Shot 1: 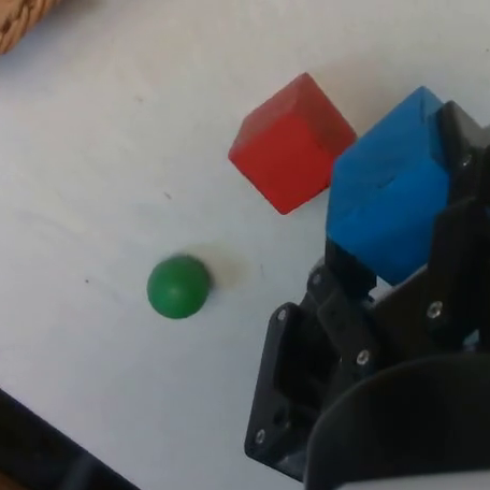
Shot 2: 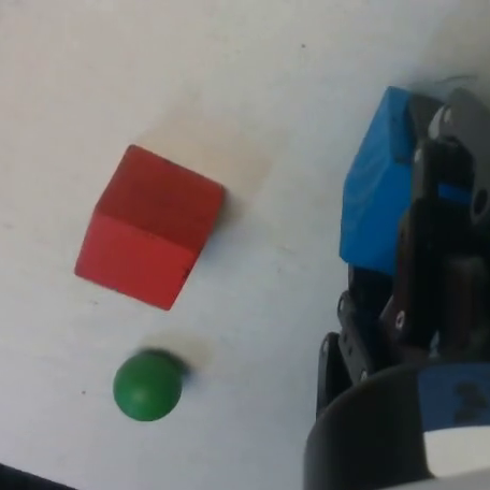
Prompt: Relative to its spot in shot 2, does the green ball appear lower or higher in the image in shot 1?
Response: higher

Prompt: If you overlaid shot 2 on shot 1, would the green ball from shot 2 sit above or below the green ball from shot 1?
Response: below

